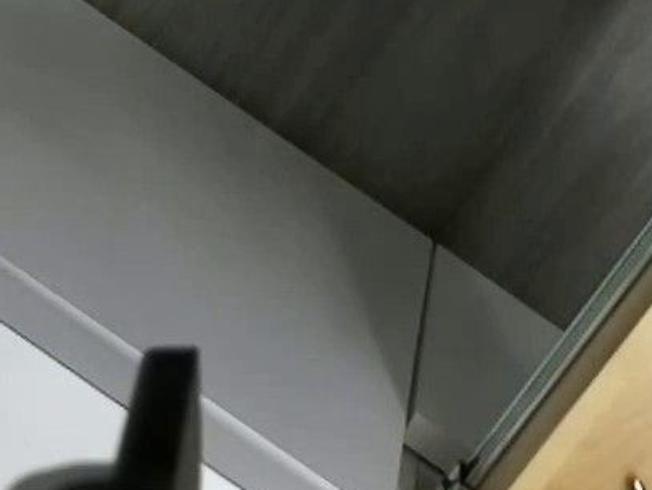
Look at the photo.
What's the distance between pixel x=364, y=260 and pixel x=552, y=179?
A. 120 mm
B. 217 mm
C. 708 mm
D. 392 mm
D.
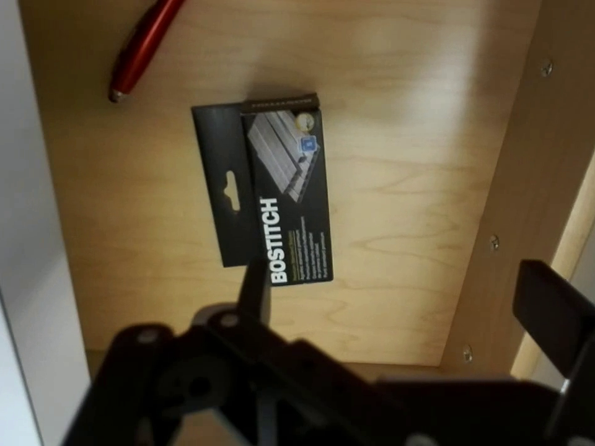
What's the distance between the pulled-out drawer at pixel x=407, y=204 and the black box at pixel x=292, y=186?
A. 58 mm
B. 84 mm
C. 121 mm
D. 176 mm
B.
